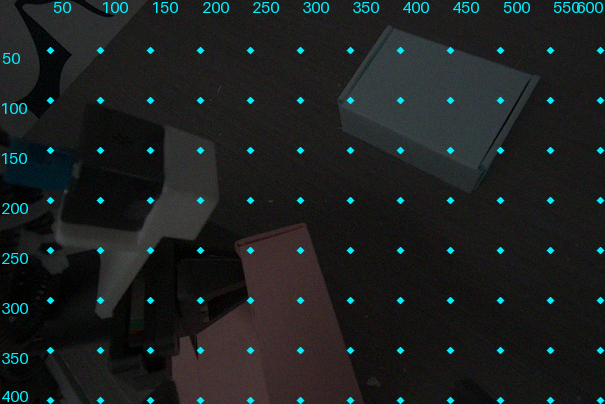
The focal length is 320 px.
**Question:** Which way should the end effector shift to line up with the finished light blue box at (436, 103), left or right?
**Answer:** right

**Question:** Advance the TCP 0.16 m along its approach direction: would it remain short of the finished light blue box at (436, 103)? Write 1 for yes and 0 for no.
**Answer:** 1

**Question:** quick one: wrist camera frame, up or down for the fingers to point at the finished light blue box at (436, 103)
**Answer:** up

